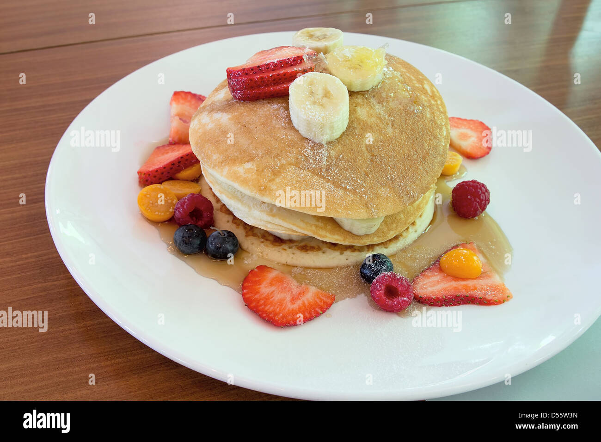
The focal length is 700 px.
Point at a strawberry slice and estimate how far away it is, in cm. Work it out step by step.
Pixel: (459, 287)
Edge pixels: (413, 285), (506, 287)
Size in the image = sqrt((506 - 413)^2 + (287 - 285)^2) = 93 px
Actual size: about 4.3 cm
Distance from the camera = focal length * actual size / size in the image = 700 * 4.3 / 93 = 32.4 cm
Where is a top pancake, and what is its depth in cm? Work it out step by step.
Pixel: (336, 168)
Edge pixels: (193, 150), (448, 142)
Size in the image = sqrt((448 - 193)^2 + (150 - 142)^2) = 255 px
Actual size: about 12.0 cm
Distance from the camera = focal length * actual size / size in the image = 700 * 12.0 / 255 = 32.9 cm
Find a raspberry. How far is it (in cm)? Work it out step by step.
Pixel: (391, 291)
Edge pixels: (371, 282), (411, 300)
Size in the image = sqrt((411 - 371)^2 + (300 - 282)^2) = 44 px
Actual size: about 2.0 cm
Distance from the camera = focal length * actual size / size in the image = 700 * 2.0 / 44 = 31.8 cm
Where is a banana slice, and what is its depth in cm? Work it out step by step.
Pixel: (318, 106)
Edge pixels: (309, 72), (328, 141)
Size in the image = sqrt((328 - 309)^2 + (141 - 72)^2) = 72 px
Actual size: about 3.3 cm
Distance from the camera = focal length * actual size / size in the image = 700 * 3.3 / 72 = 32.1 cm
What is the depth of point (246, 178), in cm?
32.1
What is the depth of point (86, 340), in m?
0.307
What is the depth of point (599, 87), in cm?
47.1
